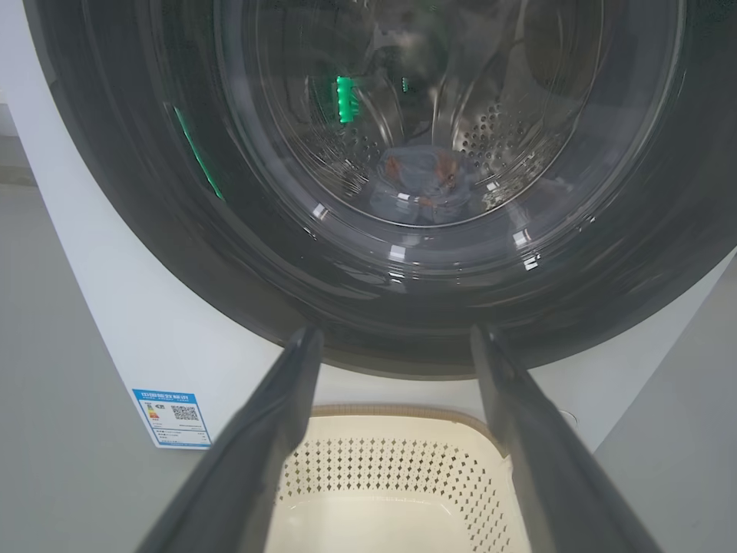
(1) Give me the depth of the white front-loading washing machine at (x=108, y=322).
A: 191 millimeters
B: 101 millimeters
C: 54 millimeters
D: 360 millimeters
Solution: D
(2) How much farther into the scene does the spot at pixel (x=601, y=323) lie than the spot at pixel (x=681, y=243)?
A: 11 millimeters
B: 38 millimeters
C: 20 millimeters
Solution: B
(3) What depth does the camera see the spot at pixel (x=100, y=109) at?
A: 451 millimeters
B: 222 millimeters
Solution: B
(4) Depth reading at the spot at pixel (x=405, y=322)?
A: 314 millimeters
B: 142 millimeters
C: 95 millimeters
D: 211 millimeters
Solution: A
(5) Which is farther away in this picture, the spot at pixel (x=668, y=457) or the spot at pixel (x=79, y=124)?
A: the spot at pixel (x=668, y=457)
B: the spot at pixel (x=79, y=124)
Solution: A
(6) how about the spot at pixel (x=289, y=291), is it farther than 170 millimeters from the camera
A: No
B: Yes
Solution: B
